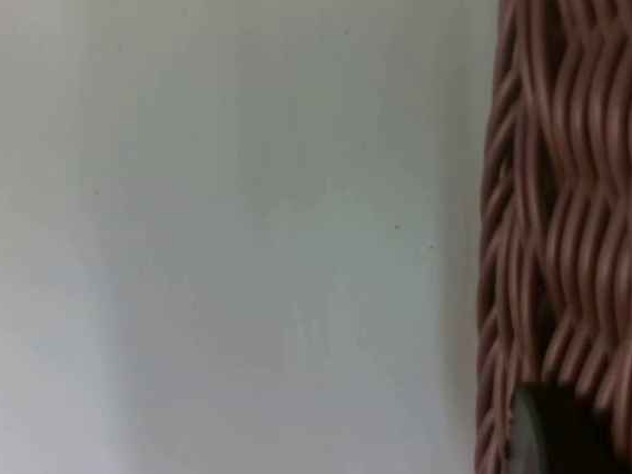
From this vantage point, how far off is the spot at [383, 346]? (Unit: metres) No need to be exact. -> 0.24 metres
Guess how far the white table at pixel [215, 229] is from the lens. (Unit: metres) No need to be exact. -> 0.22 metres
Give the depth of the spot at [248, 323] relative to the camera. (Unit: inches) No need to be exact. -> 9 inches
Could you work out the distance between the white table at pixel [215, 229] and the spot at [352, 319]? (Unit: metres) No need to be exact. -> 0.06 metres
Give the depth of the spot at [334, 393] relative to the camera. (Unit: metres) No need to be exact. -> 0.24 metres
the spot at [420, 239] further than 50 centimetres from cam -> no
